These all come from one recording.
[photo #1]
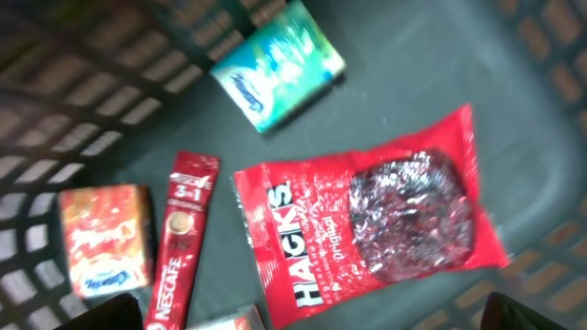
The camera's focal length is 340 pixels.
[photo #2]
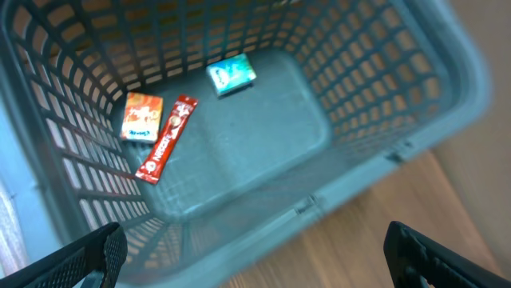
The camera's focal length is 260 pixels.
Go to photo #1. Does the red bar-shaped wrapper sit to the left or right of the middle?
left
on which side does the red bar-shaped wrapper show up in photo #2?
left
